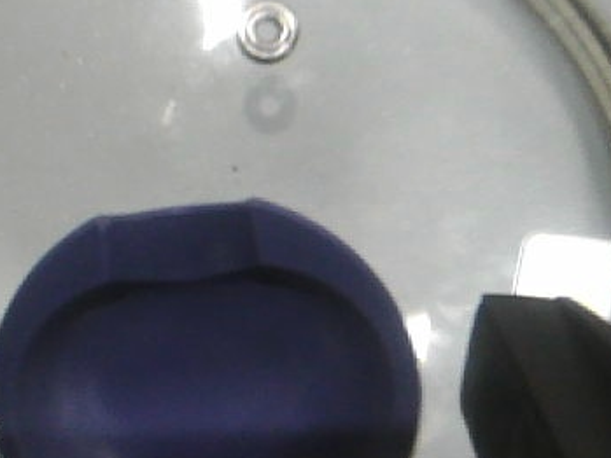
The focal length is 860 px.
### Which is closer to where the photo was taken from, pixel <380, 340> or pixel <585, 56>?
Pixel <380, 340> is the nearer one.

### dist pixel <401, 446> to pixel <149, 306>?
Around 41 mm, point to point.

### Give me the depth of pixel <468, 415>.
It's roughly 109 mm from the lens.

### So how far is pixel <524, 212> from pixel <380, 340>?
Straight line: 67 mm.

